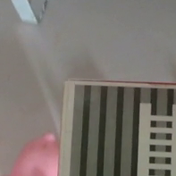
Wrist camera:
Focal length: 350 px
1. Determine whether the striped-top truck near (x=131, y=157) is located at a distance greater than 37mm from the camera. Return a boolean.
True
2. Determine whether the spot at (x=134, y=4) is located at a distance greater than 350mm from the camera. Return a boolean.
False
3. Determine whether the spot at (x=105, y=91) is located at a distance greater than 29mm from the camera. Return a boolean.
True
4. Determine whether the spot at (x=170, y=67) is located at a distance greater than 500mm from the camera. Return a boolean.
False
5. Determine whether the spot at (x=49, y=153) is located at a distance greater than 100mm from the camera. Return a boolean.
True
